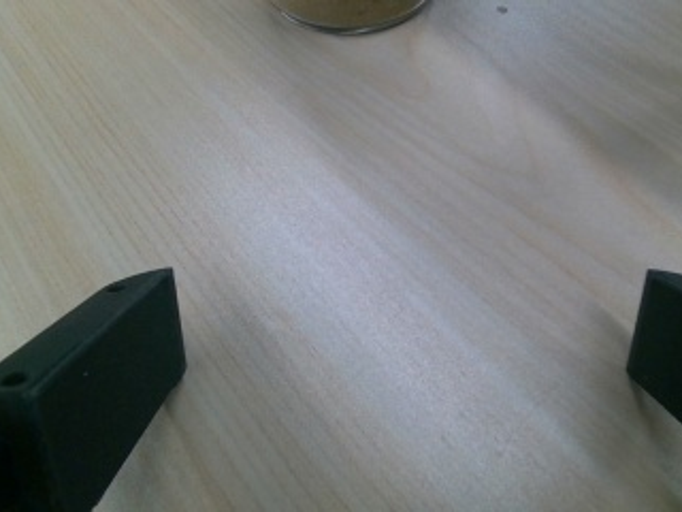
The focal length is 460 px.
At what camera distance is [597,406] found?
0.107 metres

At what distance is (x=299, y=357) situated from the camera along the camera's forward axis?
116 millimetres

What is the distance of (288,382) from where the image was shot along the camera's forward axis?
0.113m

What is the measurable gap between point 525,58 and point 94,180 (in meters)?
0.150

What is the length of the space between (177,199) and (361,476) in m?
0.092

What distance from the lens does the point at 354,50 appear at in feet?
0.555

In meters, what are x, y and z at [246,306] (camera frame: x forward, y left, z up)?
(0.123, 0.025, -0.013)

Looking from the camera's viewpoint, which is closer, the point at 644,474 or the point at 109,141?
the point at 644,474

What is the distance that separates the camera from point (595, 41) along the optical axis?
0.537 feet

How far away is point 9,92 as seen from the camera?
16.3 cm

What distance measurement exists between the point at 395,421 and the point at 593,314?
59 millimetres

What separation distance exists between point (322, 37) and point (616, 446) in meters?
0.160

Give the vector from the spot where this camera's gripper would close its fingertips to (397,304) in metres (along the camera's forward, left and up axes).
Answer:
(0.009, 0.000, -0.006)

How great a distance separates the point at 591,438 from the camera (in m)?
0.103

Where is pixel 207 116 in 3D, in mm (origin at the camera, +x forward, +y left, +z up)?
(156, 44, 46)

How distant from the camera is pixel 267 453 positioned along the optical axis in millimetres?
106

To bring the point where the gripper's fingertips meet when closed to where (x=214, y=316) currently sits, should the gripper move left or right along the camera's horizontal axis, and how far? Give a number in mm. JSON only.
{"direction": "left", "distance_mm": 47}

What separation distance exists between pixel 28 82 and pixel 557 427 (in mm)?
197

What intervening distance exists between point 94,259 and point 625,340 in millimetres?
143

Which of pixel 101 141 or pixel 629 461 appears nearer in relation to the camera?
pixel 629 461

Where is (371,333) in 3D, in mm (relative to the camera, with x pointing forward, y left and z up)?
(118, -8, -20)

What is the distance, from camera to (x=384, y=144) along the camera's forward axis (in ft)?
0.483

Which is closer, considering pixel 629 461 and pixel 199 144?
pixel 629 461

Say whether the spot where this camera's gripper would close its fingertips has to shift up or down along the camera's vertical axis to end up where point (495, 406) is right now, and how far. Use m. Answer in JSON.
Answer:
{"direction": "down", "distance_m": 0.029}

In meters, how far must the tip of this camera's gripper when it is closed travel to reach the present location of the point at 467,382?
0.029
